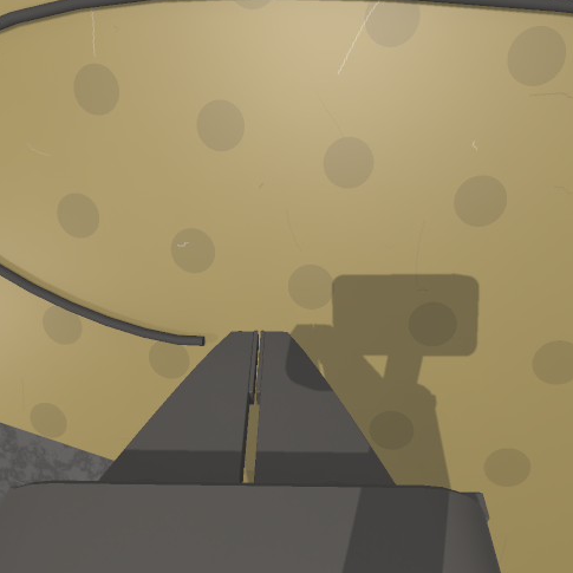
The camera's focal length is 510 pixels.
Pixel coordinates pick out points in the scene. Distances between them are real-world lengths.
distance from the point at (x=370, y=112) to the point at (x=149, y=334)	14.9 cm
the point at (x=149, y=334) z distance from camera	25.5 cm
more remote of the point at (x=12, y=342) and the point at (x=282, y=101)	the point at (x=12, y=342)
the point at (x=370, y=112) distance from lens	21.6 cm
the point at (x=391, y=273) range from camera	23.3 cm
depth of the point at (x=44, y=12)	22.1 cm
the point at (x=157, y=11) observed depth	21.9 cm
